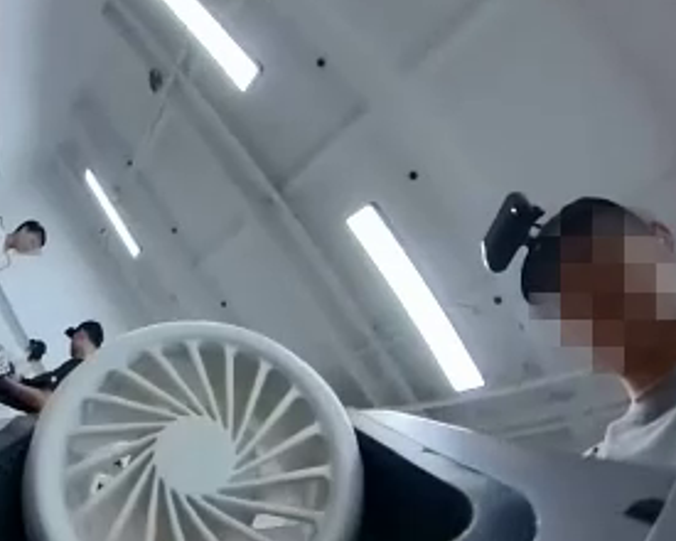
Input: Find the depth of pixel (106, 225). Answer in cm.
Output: About 441 cm
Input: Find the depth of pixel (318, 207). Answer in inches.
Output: About 131 in
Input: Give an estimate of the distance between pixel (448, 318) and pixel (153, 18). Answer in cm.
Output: About 366 cm
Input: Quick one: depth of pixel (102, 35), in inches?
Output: About 126 in
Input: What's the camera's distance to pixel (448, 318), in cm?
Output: About 222 cm
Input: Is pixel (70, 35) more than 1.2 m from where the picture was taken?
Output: Yes
